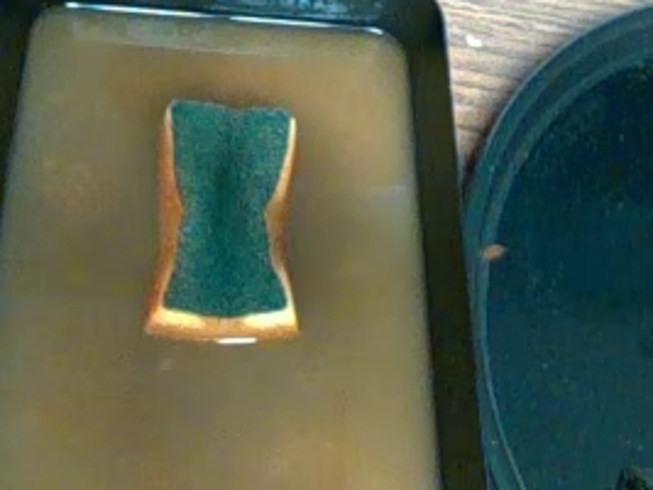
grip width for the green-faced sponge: 48 millimetres
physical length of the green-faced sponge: 93 millimetres
